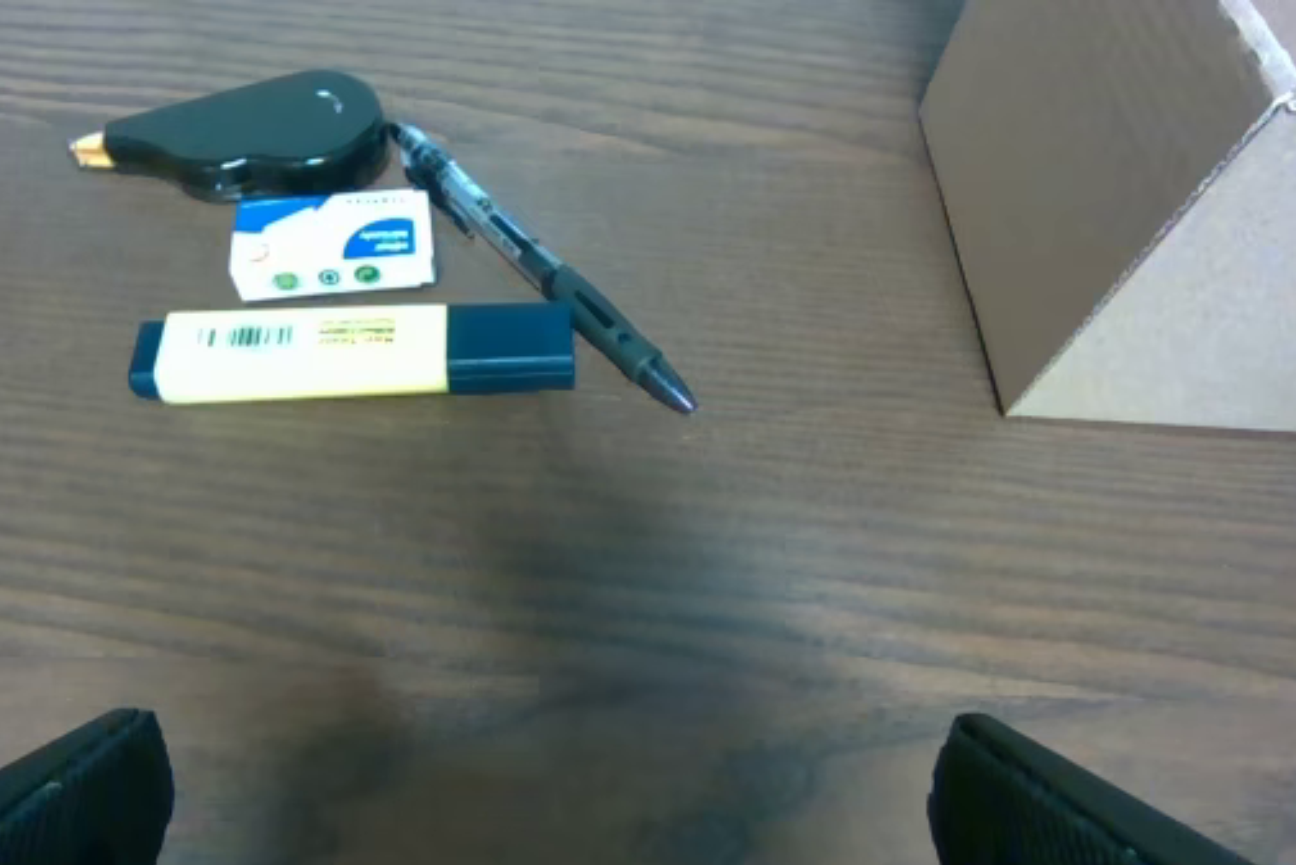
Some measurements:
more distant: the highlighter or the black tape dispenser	The black tape dispenser
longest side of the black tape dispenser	10 cm
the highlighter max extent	11 cm
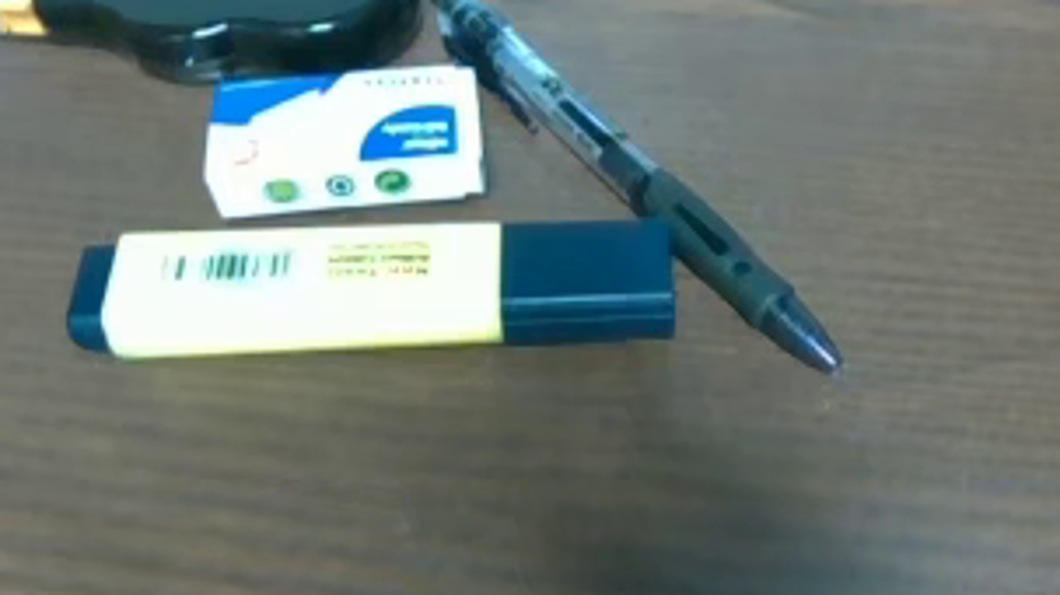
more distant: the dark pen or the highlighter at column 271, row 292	The dark pen
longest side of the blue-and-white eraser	6 cm
